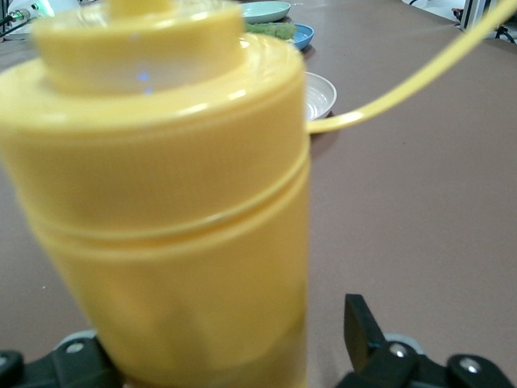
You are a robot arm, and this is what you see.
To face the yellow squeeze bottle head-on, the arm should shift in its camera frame up.
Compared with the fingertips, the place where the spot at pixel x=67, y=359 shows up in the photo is lower.
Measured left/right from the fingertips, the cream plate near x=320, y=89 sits 7 centimeters right.
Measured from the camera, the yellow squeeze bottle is 7 centimeters away.
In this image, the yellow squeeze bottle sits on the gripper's left.
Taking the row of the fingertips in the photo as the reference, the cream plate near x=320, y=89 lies above it.
